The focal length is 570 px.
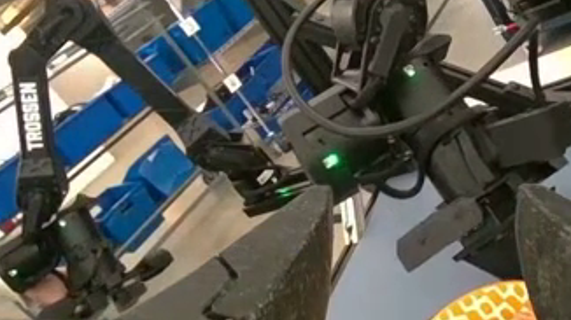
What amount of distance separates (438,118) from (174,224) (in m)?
3.482

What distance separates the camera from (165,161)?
373.1 cm

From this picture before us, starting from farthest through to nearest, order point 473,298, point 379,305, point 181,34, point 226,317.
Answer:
point 181,34 → point 379,305 → point 473,298 → point 226,317

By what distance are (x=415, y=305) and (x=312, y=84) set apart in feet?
0.941

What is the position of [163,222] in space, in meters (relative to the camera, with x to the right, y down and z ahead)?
(-0.728, 0.379, 3.664)

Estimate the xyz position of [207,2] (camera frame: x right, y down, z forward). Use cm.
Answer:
(-51.3, -106.7, 383.7)

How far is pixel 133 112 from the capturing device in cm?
363.8

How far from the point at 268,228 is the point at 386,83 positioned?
303mm

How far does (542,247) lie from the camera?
0.088m

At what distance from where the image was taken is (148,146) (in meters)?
3.851

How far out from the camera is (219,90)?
155.60 inches

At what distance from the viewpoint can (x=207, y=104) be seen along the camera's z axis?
4028mm

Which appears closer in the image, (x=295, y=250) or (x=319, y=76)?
(x=295, y=250)

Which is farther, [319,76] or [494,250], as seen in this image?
[319,76]

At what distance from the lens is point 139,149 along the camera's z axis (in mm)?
3806

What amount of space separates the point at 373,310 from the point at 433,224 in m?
0.208

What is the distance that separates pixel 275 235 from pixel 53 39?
28.85 inches

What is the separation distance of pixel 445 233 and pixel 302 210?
0.836 ft

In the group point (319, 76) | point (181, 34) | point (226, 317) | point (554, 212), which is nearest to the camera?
point (226, 317)

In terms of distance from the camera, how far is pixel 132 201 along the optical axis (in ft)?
11.621

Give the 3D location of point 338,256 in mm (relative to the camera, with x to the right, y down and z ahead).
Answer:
(62, 107, 640)

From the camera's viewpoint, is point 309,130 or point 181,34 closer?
point 309,130

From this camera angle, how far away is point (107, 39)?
2.526 feet
